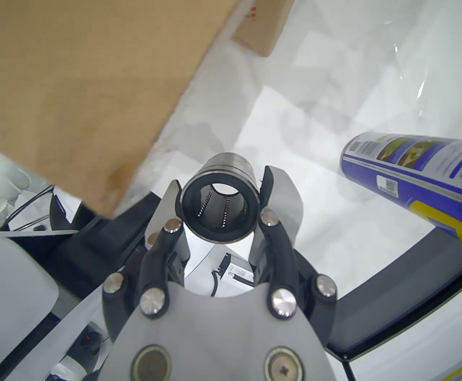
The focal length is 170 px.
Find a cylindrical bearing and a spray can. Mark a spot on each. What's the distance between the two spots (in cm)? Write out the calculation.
Cylindrical bearing: at (231, 217), depth ≈ 11.8 cm
Spray can: at (397, 178), depth ≈ 13.1 cm
Offset in the image plane ≈ 14.0 cm
Depth offset = 13.1 - 11.8 = 1.3 cm
Total distance = sqrt(offset in the image plane^2 + depth offset^2) = sqrt(14.0^2 + 1.3^2) = 14.1 cm
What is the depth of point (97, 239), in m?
0.541
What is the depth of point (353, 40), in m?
0.181
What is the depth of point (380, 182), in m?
0.151
